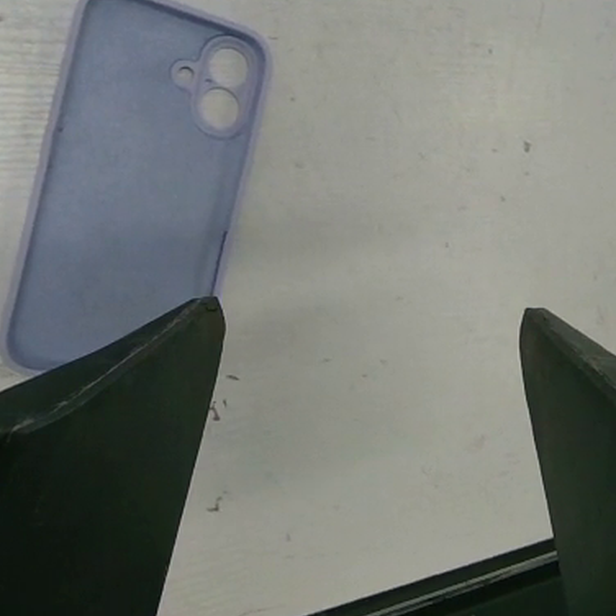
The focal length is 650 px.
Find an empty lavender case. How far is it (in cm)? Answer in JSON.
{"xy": [140, 172], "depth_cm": 25.8}
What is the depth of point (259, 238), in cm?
28.1
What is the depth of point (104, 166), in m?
0.253
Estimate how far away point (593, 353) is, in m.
0.113
